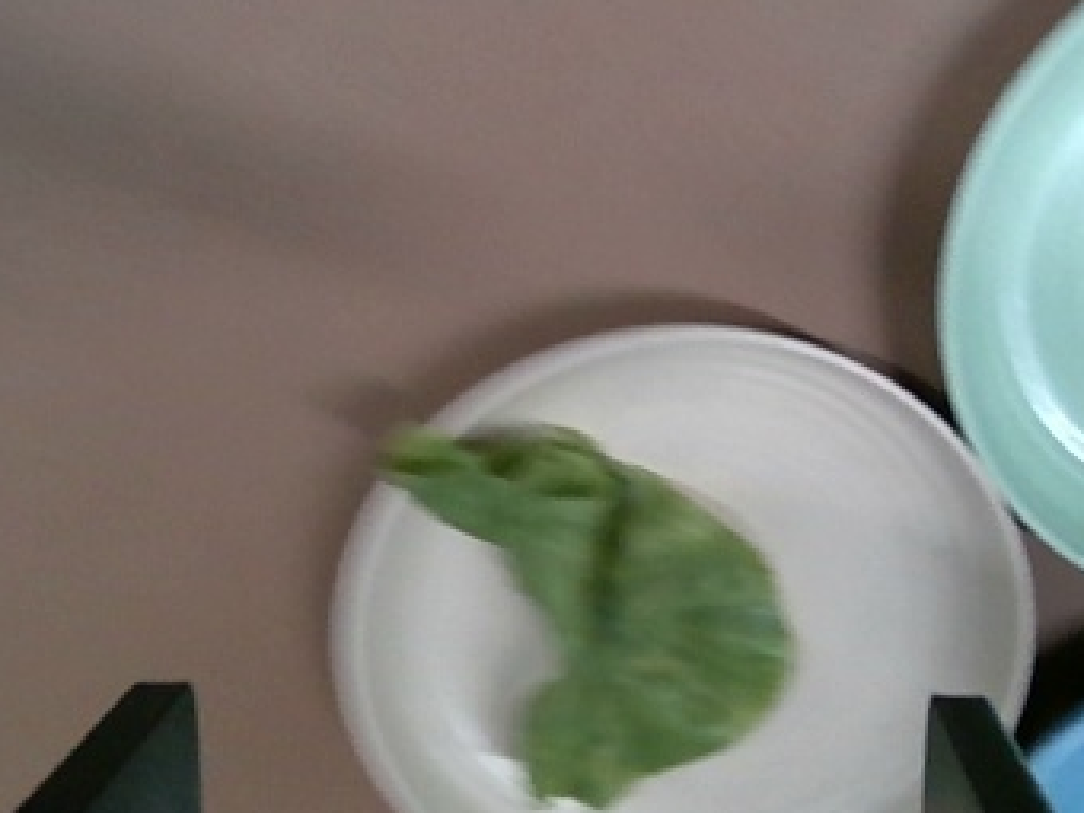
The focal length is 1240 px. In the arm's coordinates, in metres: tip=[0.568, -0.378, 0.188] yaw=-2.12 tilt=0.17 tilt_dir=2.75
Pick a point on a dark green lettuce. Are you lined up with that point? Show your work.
Dark green lettuce: pixel (655, 594)
Spot straight below the gripper: (584, 358)
Offset right in the picture ≈ 0.018 m
Offset up in the picture ≈ -0.073 m
Picture right, in the arm's axes = (cos(yaw), sin(yaw)) = (cos(-2.12), sin(-2.12)) = (-0.522, -0.853)
Picture up, in the arm's axes = (-sin(yaw), cos(yaw)) = (0.853, -0.522)
Move = offset right × picture right + offset up × picture up = 0.018 × (-0.522, -0.853) + (-0.073) × (0.853, -0.522) = (-0.072, 0.023) m
Target = tip + move = (0.568, -0.378) + (-0.072, 0.023) = (0.496, -0.355) m
Distance to move = √((-0.072)² + 0.023²) = 0.076 m
Lined up (within 0.02 m)? 0.076 ≥ 0.02, so no
